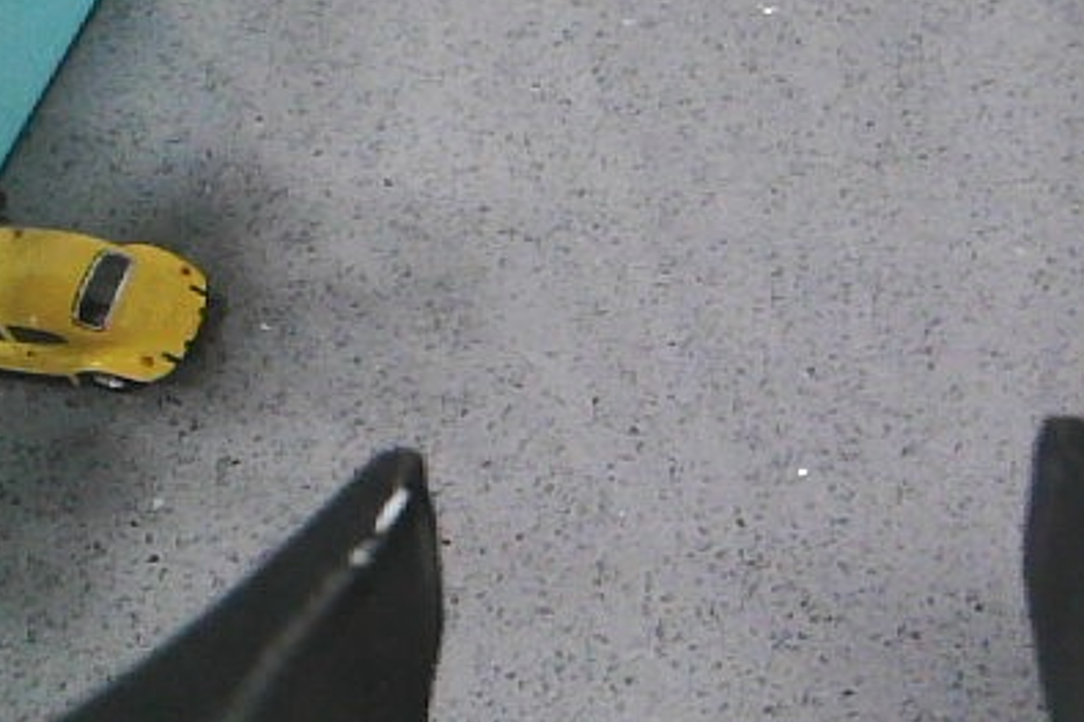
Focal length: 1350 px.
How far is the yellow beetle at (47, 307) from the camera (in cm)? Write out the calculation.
True size ≈ 4.5 cm
Edges: (41, 373), (56, 231)
Size in pixels = √((56 − 41)² + (373 − 231)²) = 143 px
Distance from the camera = focal length × true size / size in pixels = 1350 × 4.5 / 143 = 42.5 cm
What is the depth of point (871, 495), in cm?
39.0
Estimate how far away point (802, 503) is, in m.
0.391
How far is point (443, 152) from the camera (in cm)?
48.2
